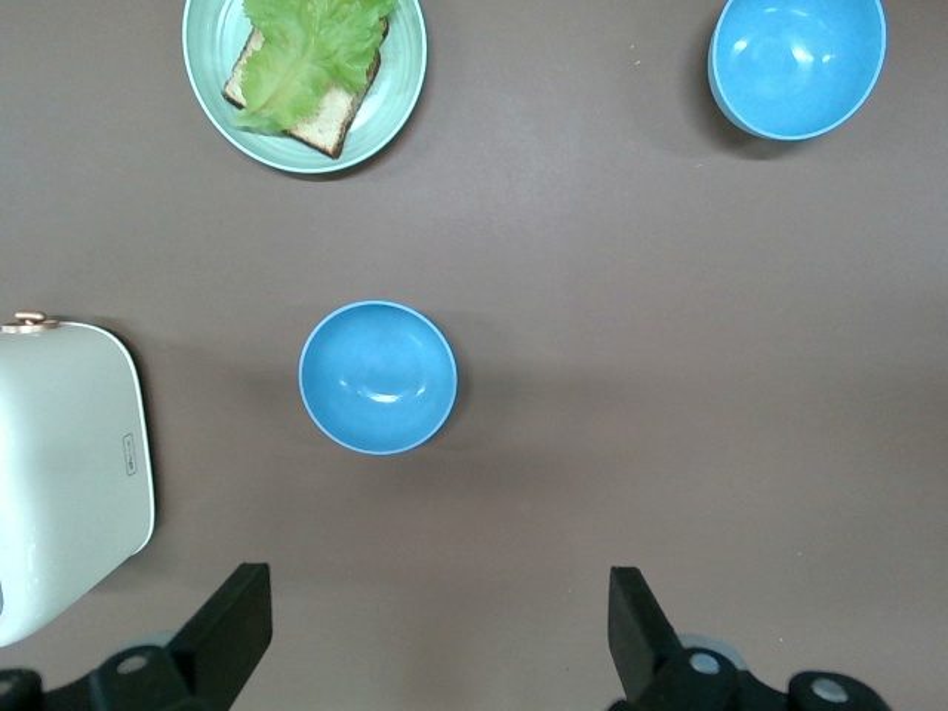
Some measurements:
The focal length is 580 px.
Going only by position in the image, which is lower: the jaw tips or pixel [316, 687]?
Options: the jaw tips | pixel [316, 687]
pixel [316, 687]
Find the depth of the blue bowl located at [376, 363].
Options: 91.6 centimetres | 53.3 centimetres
53.3 centimetres
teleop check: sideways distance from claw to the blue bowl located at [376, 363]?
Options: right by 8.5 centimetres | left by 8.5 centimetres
left by 8.5 centimetres
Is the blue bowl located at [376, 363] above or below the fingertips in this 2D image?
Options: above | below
above
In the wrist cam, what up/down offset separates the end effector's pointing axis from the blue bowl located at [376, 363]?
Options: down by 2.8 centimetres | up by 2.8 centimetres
up by 2.8 centimetres
